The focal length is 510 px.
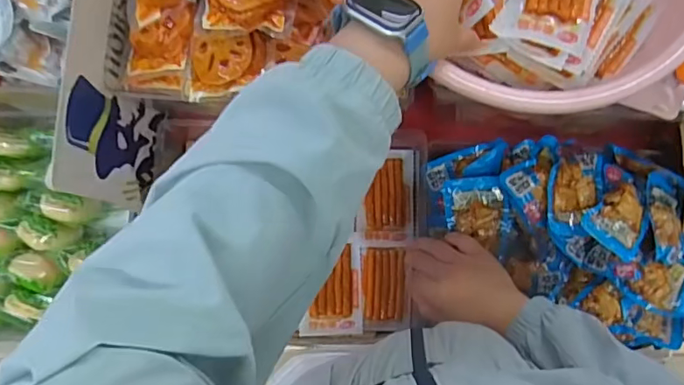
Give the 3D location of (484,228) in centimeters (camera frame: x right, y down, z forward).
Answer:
(15.6, 4.0, 53.6)

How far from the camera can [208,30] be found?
49.8cm

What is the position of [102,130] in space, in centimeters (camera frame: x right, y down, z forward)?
(-22.5, -5.9, 53.8)

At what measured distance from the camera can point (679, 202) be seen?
0.531 meters

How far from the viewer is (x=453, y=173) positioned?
564 mm

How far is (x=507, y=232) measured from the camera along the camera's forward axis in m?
0.536

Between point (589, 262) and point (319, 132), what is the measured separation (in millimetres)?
372

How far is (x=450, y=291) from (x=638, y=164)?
0.257 m

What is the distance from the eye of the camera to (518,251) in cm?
53.9

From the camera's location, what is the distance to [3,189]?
2.128 feet

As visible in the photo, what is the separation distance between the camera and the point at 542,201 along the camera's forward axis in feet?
1.679

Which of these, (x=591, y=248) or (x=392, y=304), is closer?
(x=591, y=248)

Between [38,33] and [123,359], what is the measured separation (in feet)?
1.520

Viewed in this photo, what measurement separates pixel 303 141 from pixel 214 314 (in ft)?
0.331

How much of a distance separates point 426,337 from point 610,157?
299mm

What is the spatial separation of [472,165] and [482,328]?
18.2 centimetres

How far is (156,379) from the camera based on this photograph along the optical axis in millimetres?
244

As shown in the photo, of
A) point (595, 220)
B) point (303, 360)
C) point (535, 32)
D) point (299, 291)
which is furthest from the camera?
point (303, 360)

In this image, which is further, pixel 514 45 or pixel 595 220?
pixel 595 220

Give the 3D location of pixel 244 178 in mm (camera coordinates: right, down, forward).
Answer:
(-49, -7, 281)

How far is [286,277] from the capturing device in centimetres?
31.4

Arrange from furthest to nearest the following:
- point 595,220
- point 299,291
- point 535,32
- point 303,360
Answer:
point 303,360
point 595,220
point 535,32
point 299,291

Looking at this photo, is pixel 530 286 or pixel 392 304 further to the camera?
pixel 392 304
